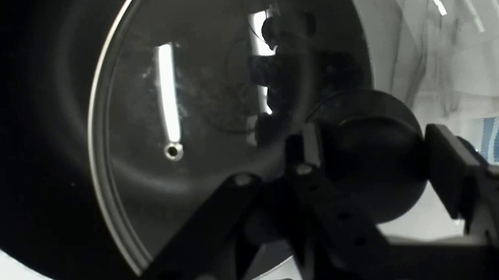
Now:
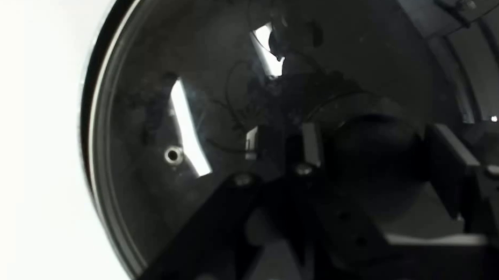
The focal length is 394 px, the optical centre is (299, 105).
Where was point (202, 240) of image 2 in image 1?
on the gripper
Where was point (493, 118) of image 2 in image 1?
hidden
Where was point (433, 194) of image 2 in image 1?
moved
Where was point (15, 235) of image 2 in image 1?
out of view
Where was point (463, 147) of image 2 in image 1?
on the gripper
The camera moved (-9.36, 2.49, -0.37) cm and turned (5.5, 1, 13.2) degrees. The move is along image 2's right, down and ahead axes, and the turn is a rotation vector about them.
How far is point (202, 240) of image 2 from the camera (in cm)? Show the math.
Match in image 1: it moves with the camera, so can't triangulate
Estimated depth ≈ 9.4 cm
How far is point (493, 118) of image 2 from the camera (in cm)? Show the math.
Match in image 1: hidden, so can't triangulate
Estimated depth ≈ 21.6 cm
